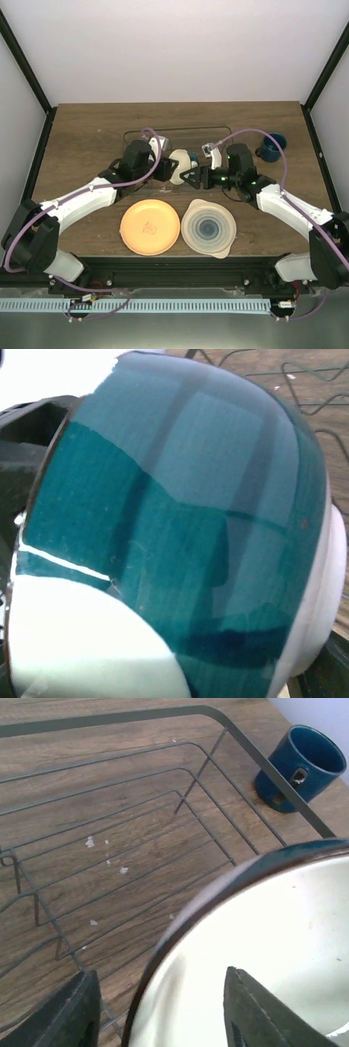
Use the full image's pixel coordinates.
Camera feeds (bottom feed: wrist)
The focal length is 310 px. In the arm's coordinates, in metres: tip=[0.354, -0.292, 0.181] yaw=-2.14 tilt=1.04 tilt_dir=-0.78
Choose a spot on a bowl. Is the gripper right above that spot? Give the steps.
Bowl: pixel (299, 936)
Where the gripper would land: (85, 1038)
Offset right in the image: about 0.051 m
Offset up in the image: about 0.020 m
Image right, in the arm's axes = (cos(yaw), sin(yaw)) = (cos(-2.14), sin(-2.14)) = (-0.539, -0.842)
Image up, in the arm's axes = (-sin(yaw), cos(yaw)) = (0.842, -0.539)
Move = offset right * image right + offset up * image up = 0.051 * (-0.539, -0.842) + 0.020 * (0.842, -0.539) = (-0.011, -0.054) m
New position = tip + move = (0.354, -0.292) + (-0.011, -0.054) = (0.343, -0.346) m
Distance to move = sqrt((-0.011)^2 + (-0.054)^2) = 0.055 m
Lined up (within 0.02 m)? 0.055 >= 0.02, so no
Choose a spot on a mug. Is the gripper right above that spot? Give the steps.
Mug: pixel (299, 763)
Where the gripper would land: (85, 1038)
Offset right in the image: about 0.210 m
Offset up in the image: about 0.298 m
Image right, in the arm's axes = (cos(yaw), sin(yaw)) = (cos(-2.14), sin(-2.14)) = (-0.539, -0.842)
Image up, in the arm's axes = (-sin(yaw), cos(yaw)) = (0.842, -0.539)
Move = offset right * image right + offset up * image up = 0.210 * (-0.539, -0.842) + 0.298 * (0.842, -0.539) = (0.138, -0.337) m
New position = tip + move = (0.354, -0.292) + (0.138, -0.337) = (0.492, -0.629) m
Distance to move = sqrt(0.138^2 + (-0.337)^2) = 0.364 m
Lined up (within 0.02 m)? 0.364 >= 0.02, so no
